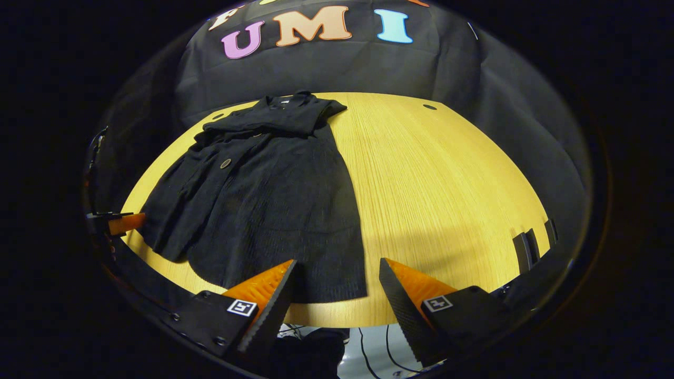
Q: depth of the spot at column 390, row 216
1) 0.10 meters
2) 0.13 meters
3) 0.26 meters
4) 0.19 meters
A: 4
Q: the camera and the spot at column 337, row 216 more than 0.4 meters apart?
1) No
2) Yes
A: 1
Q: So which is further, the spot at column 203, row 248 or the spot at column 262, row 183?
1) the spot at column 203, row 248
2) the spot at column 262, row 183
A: 2
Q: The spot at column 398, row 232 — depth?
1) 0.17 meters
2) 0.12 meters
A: 1
